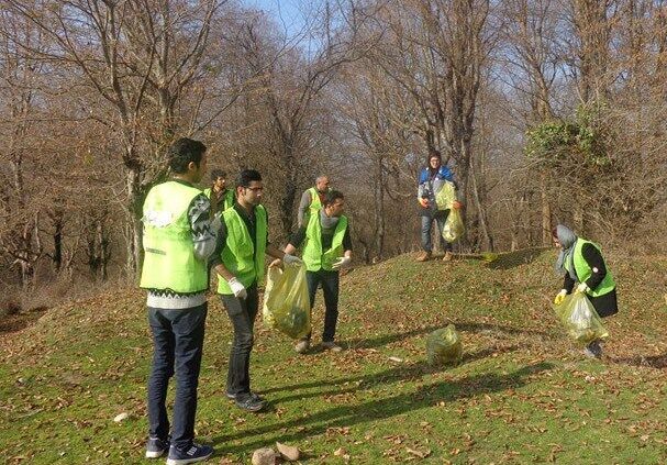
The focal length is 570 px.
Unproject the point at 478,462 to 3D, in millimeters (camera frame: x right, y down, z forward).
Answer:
(938, 1486, 3715)

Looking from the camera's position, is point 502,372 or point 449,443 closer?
point 449,443

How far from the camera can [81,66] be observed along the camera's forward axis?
9344 millimetres

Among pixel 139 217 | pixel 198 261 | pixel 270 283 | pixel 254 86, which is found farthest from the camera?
pixel 254 86

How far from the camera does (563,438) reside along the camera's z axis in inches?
158

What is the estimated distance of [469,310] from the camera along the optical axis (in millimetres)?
9492

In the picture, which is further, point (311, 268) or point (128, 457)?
point (311, 268)

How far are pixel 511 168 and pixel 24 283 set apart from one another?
1580cm

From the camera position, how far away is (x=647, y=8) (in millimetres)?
16047

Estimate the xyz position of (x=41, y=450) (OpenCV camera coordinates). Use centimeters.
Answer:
(-216, 161, 425)

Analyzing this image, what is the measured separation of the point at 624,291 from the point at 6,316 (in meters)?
13.6

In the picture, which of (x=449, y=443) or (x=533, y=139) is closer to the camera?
(x=449, y=443)

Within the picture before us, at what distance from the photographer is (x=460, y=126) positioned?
14523 mm

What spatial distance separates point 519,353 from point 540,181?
1045 cm

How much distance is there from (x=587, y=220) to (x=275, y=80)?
9.04 m

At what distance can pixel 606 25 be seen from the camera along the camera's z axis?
16.0 metres

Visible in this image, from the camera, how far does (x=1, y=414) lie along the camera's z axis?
509cm

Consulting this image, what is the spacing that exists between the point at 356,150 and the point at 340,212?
22.4m

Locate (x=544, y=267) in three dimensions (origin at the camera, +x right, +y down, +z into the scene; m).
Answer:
(4.22, 0.70, 11.48)

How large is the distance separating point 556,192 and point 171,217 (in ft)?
43.9

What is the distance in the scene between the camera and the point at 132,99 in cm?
1160

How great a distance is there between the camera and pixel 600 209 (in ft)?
47.9

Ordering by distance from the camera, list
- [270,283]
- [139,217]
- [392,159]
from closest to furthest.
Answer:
1. [270,283]
2. [139,217]
3. [392,159]
